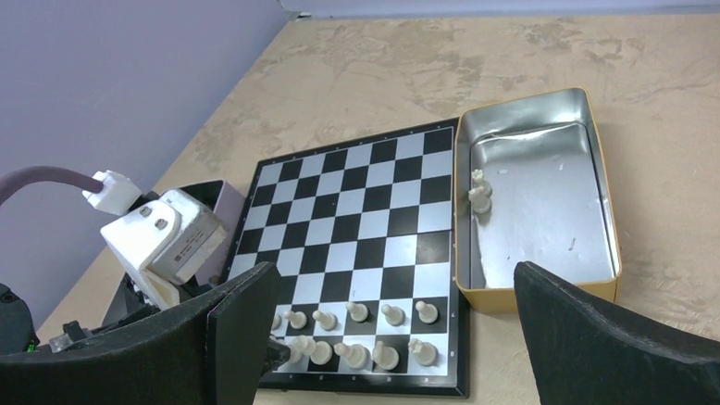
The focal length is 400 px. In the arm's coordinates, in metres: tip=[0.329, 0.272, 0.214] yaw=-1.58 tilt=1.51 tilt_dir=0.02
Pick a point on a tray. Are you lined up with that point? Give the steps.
Tray: at (527, 139)
Spot straight below the gripper: (499, 389)
Gap right in the image ≈ 0.063 m
Gap up in the image ≈ 0.231 m
Image right, in the arm's axes = (cos(yaw), sin(yaw)) = (cos(-1.58), sin(-1.58)) = (-0.009, -1.000)
Image up, in the arm's axes = (-sin(yaw), cos(yaw)) = (1.000, -0.009)
Move = gap right * image right + gap up * image up = 0.063 * (-0.009, -1.000) + 0.231 * (1.000, -0.009) = (0.230, -0.065) m
New position = tip + move = (0.329, 0.272) + (0.230, -0.065) = (0.559, 0.207) m
Length of the move = sqrt(0.230^2 + (-0.065)^2) = 0.239 m
Lined up (within 0.02 m)? 0.239 >= 0.02, so no
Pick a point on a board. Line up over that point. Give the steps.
Board: at (347, 215)
Spot straight below the gripper: (499, 389)
Gap right in the image ≈ -0.129 m
Gap up in the image ≈ 0.181 m
Image right, in the arm's axes = (cos(yaw), sin(yaw)) = (cos(-1.58), sin(-1.58)) = (-0.009, -1.000)
Image up, in the arm's axes = (-sin(yaw), cos(yaw)) = (1.000, -0.009)
Move = gap right * image right + gap up * image up = -0.129 * (-0.009, -1.000) + 0.181 * (1.000, -0.009) = (0.182, 0.127) m
New position = tip + move = (0.329, 0.272) + (0.182, 0.127) = (0.511, 0.399) m
Length of the move = sqrt(0.182^2 + 0.127^2) = 0.222 m
Already lined up (within 0.02 m)? 0.222 >= 0.02, so no
